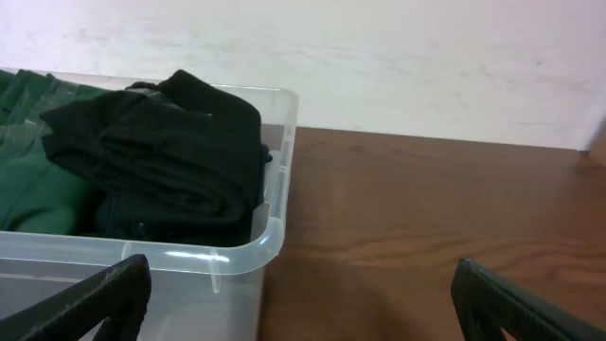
Q1. Distance the end effector must still advance to draw even with the green cloth at 44,194? Round it.
A1. approximately 0.09 meters

Q2. Can you tell me the distance from the gripper's fingers to the container at 203,297? Round it.
A2. approximately 0.13 meters

Q3. am i left of the green cloth at 44,194
Reply YES or NO.
A3. NO

